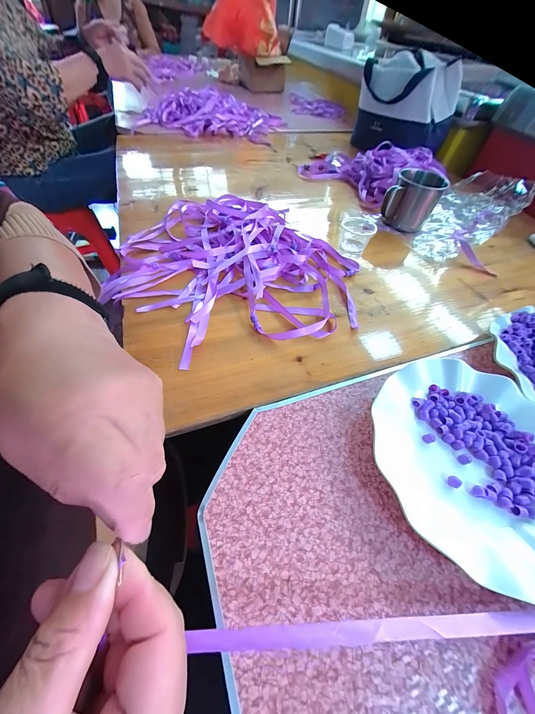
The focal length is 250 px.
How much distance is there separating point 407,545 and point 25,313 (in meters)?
0.31

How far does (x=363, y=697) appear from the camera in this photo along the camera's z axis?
0.491 ft

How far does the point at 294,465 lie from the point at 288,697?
12.7cm

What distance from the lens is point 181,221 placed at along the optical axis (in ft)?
1.39

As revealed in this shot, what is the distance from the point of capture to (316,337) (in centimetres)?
30.7

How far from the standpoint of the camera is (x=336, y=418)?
0.25 m

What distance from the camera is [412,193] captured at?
43.3cm

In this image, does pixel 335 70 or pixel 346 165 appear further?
pixel 335 70

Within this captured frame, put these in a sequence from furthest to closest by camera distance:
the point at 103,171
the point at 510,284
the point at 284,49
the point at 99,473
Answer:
the point at 284,49 > the point at 103,171 > the point at 510,284 > the point at 99,473

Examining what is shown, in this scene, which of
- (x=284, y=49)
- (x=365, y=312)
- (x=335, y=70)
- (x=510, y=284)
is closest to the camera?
(x=365, y=312)

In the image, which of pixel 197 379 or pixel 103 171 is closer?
pixel 197 379

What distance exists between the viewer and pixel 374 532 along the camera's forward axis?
198mm

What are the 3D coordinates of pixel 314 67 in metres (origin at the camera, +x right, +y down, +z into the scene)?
(0.223, -1.371, 1.201)

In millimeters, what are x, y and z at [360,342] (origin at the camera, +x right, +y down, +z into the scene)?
(115, -18, 312)

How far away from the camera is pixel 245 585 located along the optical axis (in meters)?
0.17

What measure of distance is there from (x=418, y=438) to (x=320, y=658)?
0.575 ft

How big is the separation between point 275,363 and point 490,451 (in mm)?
216

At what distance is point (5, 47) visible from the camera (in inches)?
24.47

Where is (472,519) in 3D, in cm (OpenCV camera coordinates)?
(16.0, 12.7, 19.8)

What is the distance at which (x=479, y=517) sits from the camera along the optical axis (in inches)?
7.91

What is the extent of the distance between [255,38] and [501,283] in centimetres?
145.5

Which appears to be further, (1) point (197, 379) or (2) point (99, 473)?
(1) point (197, 379)

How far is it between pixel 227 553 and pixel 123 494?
0.403 ft
